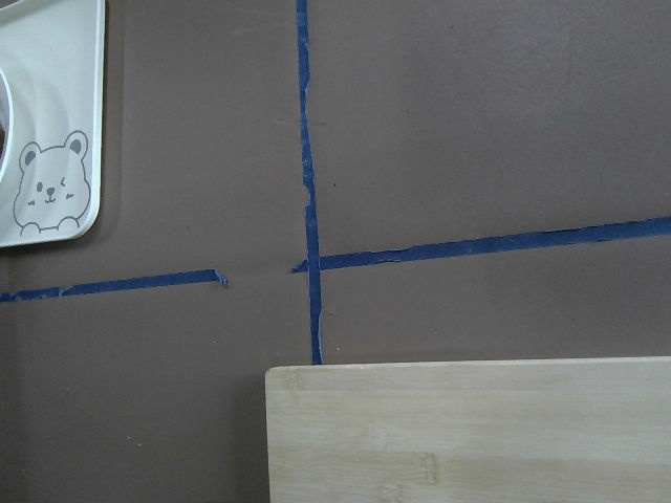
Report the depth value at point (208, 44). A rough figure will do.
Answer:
~431 millimetres.
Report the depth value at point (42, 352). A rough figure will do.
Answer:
~473 millimetres.
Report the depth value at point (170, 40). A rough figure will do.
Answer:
~450 millimetres.
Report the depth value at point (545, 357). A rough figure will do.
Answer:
~297 millimetres.
